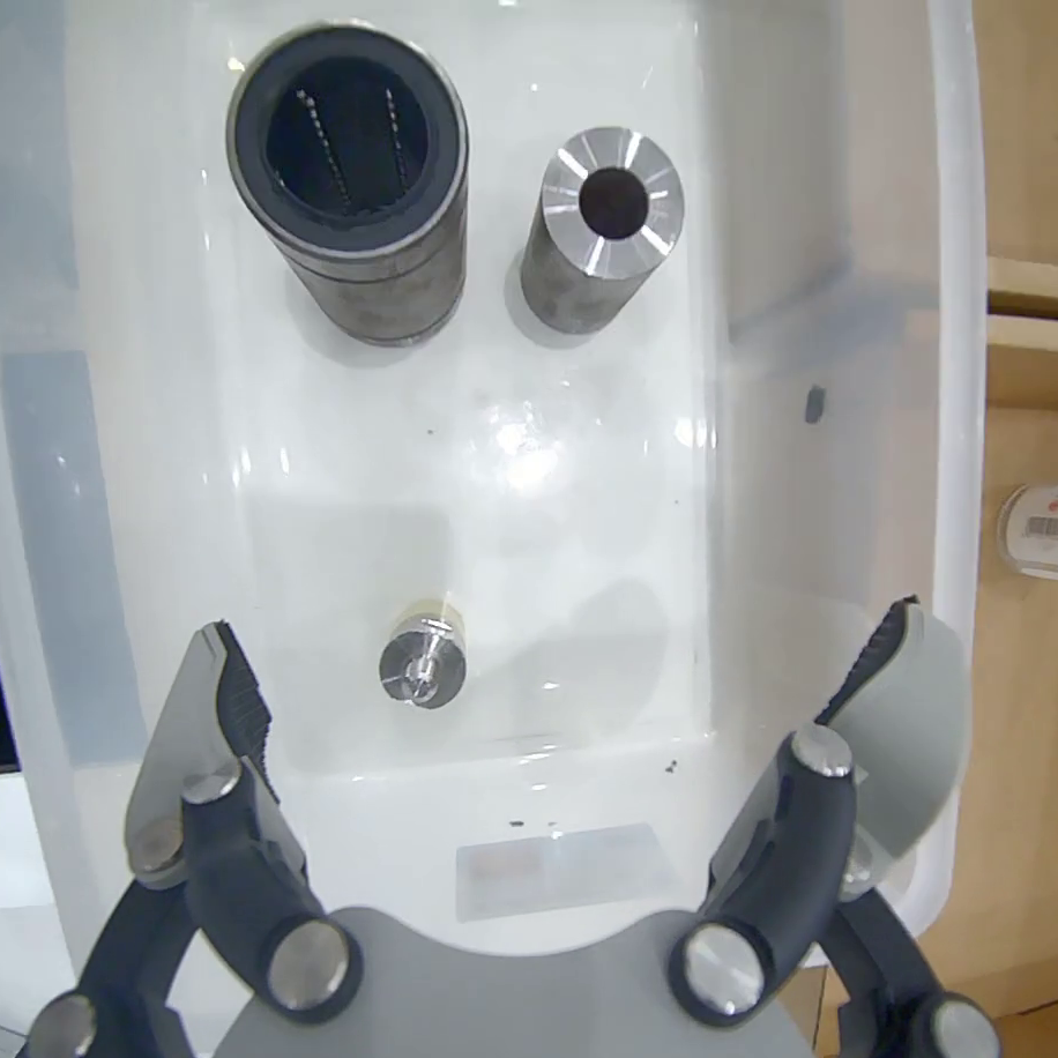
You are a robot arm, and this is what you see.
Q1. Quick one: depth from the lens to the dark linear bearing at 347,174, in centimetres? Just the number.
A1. 15.3

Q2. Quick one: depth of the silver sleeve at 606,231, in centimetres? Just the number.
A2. 15.2

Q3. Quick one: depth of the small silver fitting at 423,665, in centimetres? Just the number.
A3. 15.2

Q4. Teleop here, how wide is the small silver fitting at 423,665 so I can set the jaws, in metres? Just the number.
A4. 0.023

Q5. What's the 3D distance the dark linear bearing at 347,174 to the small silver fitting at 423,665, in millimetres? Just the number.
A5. 141

